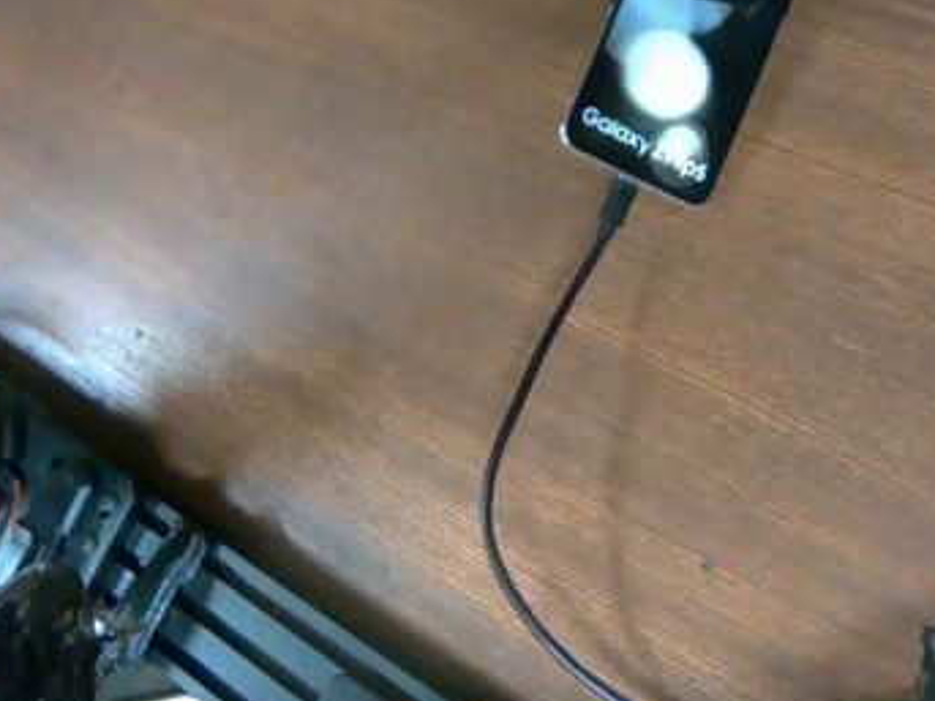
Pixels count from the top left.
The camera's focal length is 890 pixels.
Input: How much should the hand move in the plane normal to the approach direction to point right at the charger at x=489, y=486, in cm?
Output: Move the gripper 1.6 centimetres left and 15.8 centimetres down.
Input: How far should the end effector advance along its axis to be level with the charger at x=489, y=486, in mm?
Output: 232 millimetres from the fingertips.
